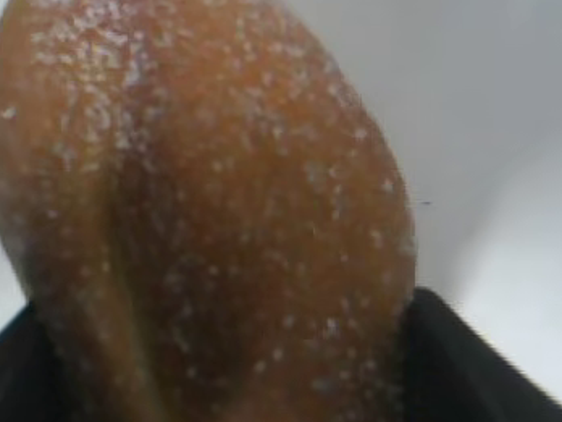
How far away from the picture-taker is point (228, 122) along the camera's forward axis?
0.100m

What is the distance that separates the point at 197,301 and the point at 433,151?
6.4 cm

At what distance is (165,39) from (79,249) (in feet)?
0.097

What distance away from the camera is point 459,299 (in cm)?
15.5

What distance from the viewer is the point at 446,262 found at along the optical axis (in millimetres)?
153

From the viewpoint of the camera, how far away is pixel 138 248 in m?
0.101

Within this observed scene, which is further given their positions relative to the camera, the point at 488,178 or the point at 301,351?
the point at 488,178

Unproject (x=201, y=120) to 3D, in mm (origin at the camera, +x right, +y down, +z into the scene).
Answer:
(-10, -11, 100)

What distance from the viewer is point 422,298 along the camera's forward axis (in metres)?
0.116

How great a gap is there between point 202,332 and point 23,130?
36 mm

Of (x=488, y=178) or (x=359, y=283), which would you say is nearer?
(x=359, y=283)

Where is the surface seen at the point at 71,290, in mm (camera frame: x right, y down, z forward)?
(-27, 10, 102)

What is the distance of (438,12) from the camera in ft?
0.456

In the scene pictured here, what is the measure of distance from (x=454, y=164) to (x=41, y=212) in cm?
7.8

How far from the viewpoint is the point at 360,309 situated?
10.6 cm

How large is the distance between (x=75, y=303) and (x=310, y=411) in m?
0.034

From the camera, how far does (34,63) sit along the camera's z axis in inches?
4.07

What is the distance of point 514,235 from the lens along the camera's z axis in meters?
0.149

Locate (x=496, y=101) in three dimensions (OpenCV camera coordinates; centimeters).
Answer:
(3.8, -2.0, 14.2)

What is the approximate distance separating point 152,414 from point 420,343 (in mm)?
36
